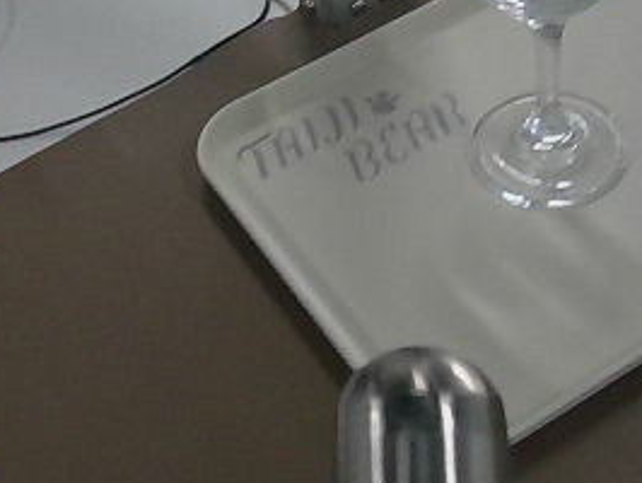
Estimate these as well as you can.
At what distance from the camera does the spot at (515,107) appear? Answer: approximately 520mm
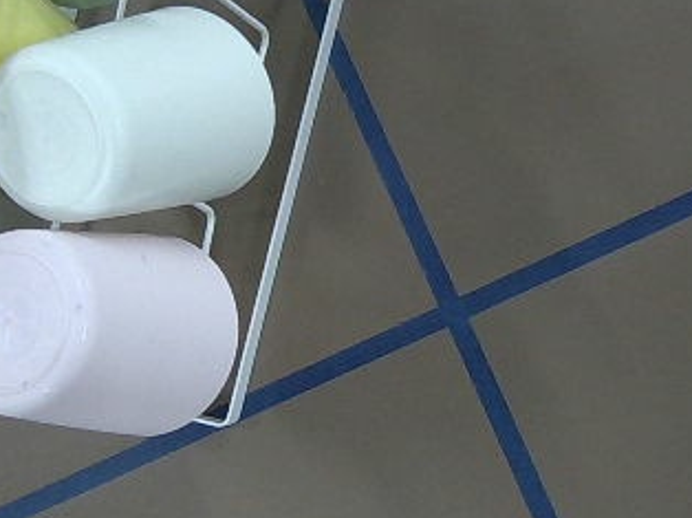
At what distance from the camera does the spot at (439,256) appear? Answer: approximately 456mm
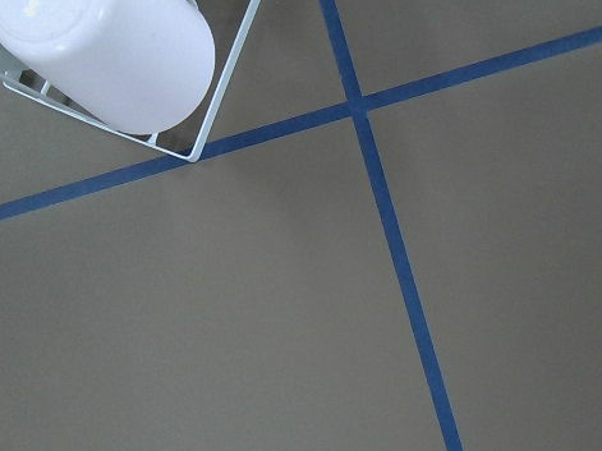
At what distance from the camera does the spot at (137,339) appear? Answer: approximately 395mm
